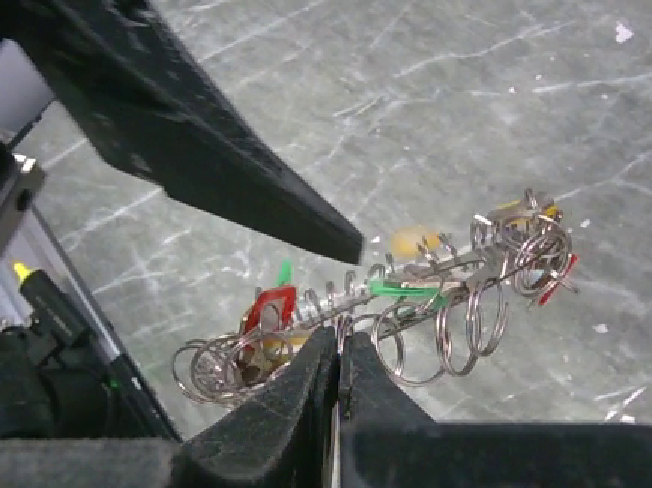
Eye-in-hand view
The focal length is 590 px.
The scene depth at the surface at [137, 48] is 4.7 inches.
The segment joining the surface at [83, 436] and the surface at [137, 48] has a length of 15.5 inches.
The straight-line distance between the surface at [263, 147] and the surface at [591, 242] is 12.1 inches.
In this image, the depth of the surface at [591, 242] is roughly 14.9 inches.
Measured point to point, the surface at [80, 53] and the surface at [413, 0] are 15.3 inches apart.
Along the camera's viewing axis, the surface at [413, 0] is 18.0 inches out.
The z-distance from the camera to the surface at [263, 147] is 5.4 inches.
